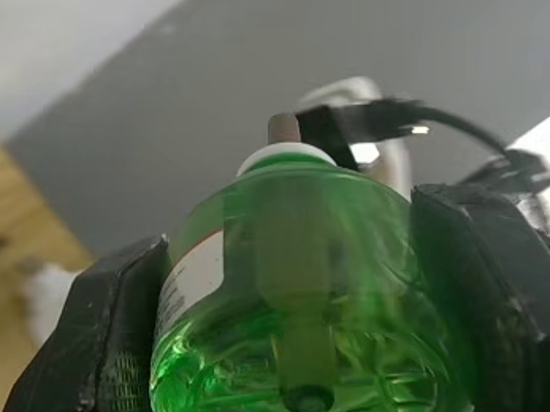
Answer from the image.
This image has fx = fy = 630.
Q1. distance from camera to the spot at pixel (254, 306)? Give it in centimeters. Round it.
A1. I'd estimate 8 cm.

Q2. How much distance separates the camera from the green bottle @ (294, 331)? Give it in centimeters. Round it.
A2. 8 cm, roughly.

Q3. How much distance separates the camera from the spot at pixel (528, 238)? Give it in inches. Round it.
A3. About 3 in from the camera.

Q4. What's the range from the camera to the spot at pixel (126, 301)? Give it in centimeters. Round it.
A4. 8 cm or so.

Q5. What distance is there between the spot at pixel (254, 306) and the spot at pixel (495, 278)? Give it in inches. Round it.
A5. It's about 1 in.

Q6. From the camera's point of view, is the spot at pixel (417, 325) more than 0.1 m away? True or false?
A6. False.

